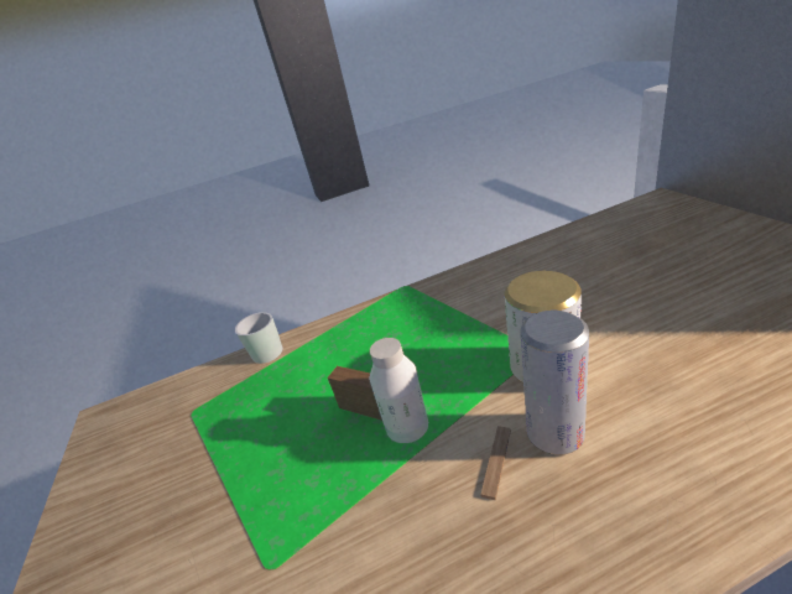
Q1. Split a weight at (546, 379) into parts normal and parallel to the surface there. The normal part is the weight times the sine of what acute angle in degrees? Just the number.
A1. 0

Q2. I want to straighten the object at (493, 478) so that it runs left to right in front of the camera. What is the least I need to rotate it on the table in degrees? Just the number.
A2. 68

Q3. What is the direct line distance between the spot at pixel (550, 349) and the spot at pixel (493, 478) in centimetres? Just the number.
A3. 14.0

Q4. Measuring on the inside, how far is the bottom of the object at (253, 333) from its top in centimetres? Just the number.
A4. 4.7

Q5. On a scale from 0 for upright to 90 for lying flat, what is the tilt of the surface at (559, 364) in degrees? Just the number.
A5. 0

